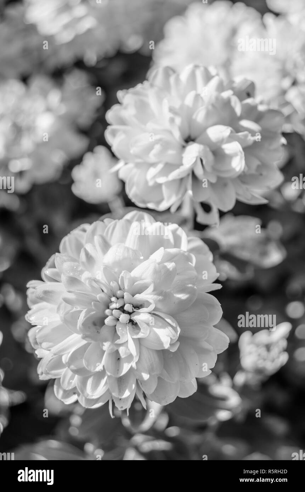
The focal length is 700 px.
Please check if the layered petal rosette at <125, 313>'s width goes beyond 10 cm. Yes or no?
no
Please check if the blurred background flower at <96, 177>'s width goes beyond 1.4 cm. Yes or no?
yes
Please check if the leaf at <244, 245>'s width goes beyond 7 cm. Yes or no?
no
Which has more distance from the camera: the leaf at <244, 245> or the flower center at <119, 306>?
The leaf, it's more distant.
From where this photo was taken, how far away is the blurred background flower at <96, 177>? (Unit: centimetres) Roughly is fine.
33 cm.
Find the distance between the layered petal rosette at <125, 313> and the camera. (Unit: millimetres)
That's 237 mm.
